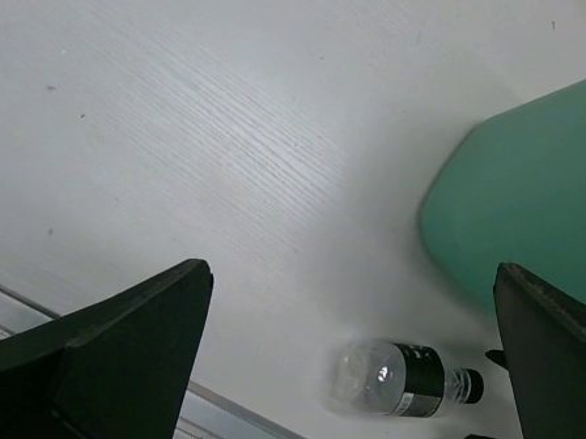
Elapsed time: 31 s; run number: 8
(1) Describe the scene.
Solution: Two dark gripper fingers reach in from the lower corners over a pale, slightly marked surface. A clear plastic item with a dark label and black cap lies near the bottom, and a large, smooth green object sits at the right edge. A metallic strip runs along the lower left.
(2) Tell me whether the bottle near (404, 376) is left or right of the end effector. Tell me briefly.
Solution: Confirmed: right.
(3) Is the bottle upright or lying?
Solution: Lying
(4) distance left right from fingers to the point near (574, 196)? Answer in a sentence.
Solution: That's 133 mm to the right.
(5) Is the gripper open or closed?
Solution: Open
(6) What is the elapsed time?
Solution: The elapsed time is 31 seconds.
